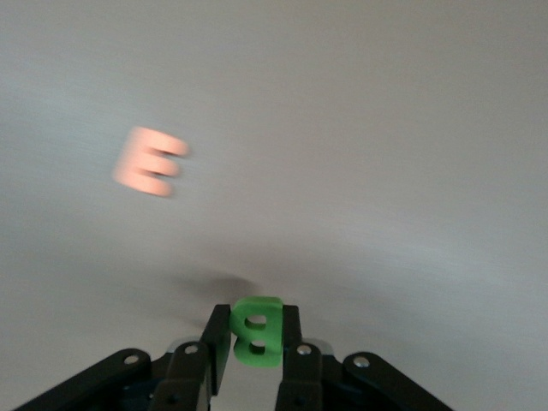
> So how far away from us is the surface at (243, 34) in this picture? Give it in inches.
7in
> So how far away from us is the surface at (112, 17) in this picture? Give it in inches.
7in
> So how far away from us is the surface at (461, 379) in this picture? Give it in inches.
8in
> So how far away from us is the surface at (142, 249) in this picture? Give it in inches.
7in
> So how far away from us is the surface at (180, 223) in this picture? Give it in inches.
7in
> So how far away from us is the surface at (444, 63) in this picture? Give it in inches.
8in
